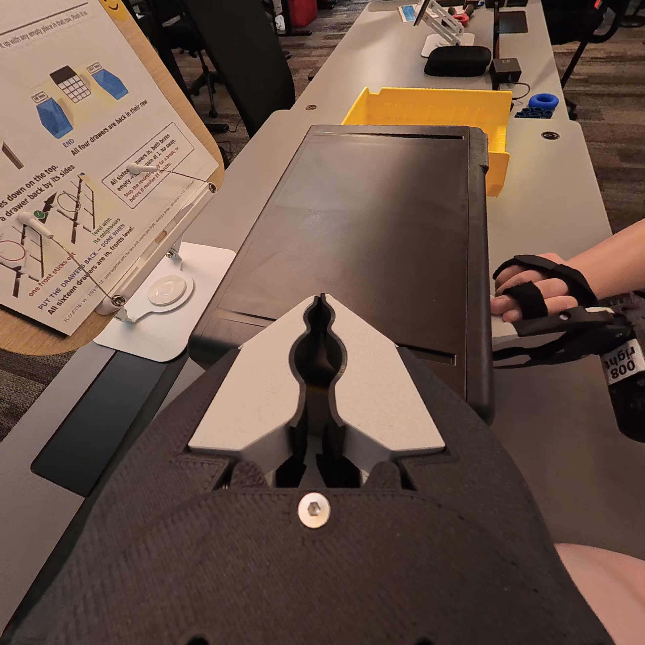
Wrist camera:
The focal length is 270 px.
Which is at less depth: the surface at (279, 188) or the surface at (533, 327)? surface at (533, 327)
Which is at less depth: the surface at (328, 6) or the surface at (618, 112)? surface at (618, 112)
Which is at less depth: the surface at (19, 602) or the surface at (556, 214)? surface at (19, 602)
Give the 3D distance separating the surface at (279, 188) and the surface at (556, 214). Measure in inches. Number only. 20.2
